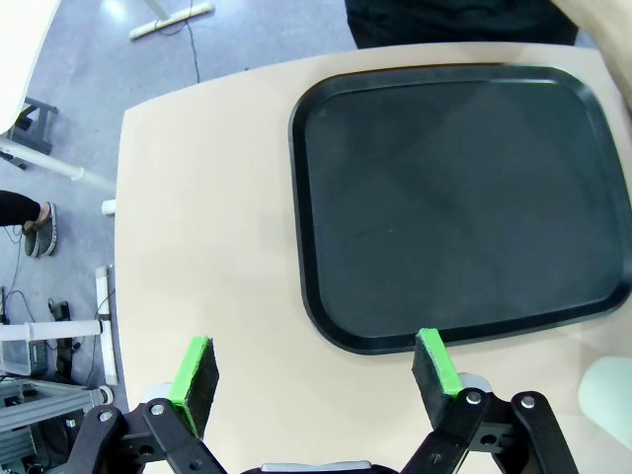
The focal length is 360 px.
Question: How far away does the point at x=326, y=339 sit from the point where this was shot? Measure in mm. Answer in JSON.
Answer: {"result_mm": 314}

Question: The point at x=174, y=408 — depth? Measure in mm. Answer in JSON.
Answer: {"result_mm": 91}

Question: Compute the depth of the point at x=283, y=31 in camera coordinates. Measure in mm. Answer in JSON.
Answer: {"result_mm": 1329}

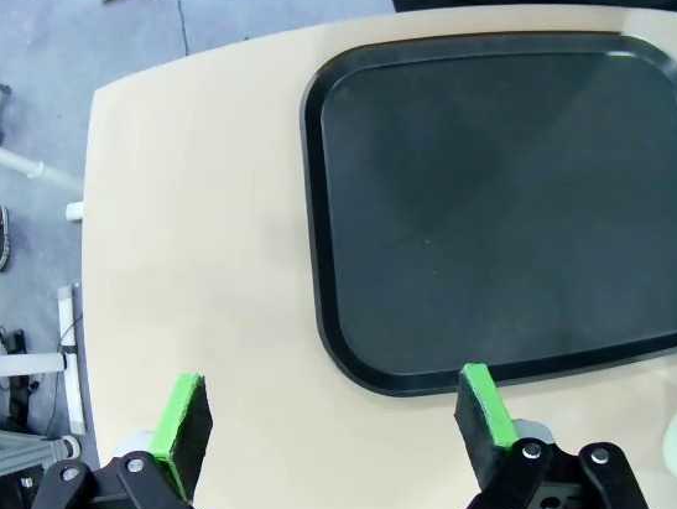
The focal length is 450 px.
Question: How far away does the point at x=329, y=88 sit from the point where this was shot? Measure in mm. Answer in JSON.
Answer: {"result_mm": 342}

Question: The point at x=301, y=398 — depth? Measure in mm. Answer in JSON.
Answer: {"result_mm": 317}

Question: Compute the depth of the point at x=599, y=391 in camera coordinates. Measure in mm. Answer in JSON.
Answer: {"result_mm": 283}

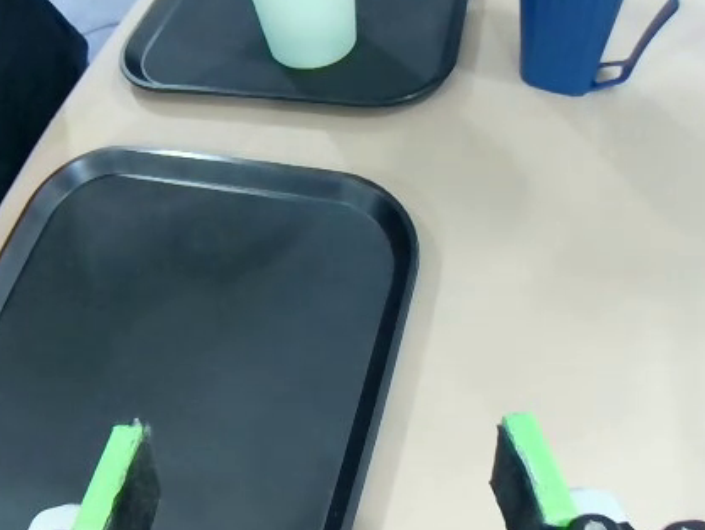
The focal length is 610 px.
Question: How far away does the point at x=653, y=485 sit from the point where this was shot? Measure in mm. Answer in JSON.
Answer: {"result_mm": 267}

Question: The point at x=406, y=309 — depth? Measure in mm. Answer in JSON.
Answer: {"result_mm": 317}

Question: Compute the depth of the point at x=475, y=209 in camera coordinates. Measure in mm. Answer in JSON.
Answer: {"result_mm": 359}

